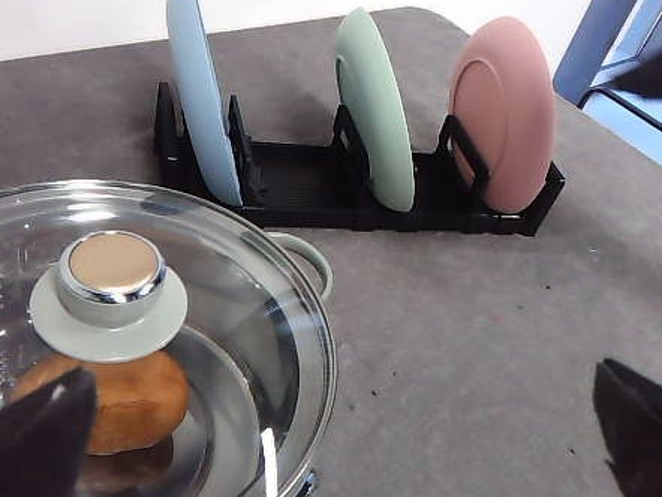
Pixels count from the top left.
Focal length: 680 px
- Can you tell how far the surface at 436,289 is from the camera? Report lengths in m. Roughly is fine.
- It's about 0.65 m away.
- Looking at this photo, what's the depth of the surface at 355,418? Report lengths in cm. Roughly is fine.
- I'd say 52 cm.
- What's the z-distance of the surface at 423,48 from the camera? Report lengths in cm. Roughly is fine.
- 103 cm.
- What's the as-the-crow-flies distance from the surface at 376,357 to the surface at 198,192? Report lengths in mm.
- They're about 214 mm apart.
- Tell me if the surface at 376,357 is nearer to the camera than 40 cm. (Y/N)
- N.
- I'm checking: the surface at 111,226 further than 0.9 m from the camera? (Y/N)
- N.
